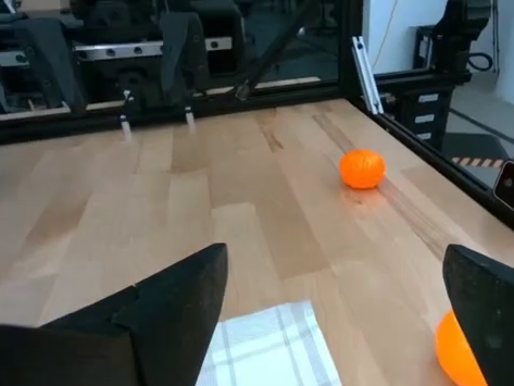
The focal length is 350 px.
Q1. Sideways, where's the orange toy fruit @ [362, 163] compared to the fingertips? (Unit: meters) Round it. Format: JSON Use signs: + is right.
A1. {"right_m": 0.05}

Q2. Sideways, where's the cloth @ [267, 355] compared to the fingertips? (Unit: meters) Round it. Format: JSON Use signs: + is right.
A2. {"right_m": -0.04}

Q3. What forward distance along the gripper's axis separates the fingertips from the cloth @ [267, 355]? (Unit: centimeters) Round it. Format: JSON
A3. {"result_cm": 9}

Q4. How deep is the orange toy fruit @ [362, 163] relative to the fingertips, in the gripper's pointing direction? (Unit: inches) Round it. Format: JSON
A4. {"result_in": 12}

